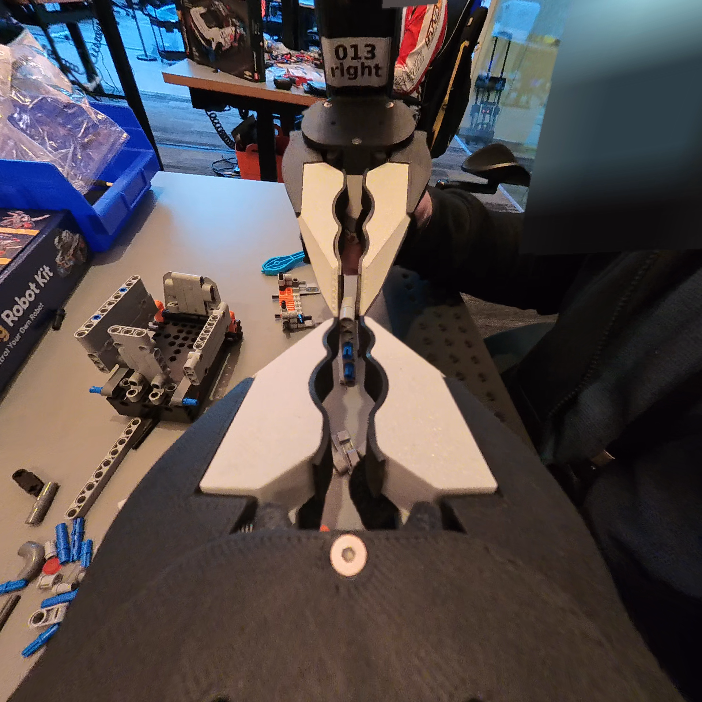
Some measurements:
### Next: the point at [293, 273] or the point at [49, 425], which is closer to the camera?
Pretty sure it's the point at [49, 425].

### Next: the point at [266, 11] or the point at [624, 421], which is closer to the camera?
Pretty sure it's the point at [624, 421].

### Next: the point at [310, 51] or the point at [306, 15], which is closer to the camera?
Pretty sure it's the point at [310, 51].

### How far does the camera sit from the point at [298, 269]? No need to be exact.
It's 39 centimetres away.

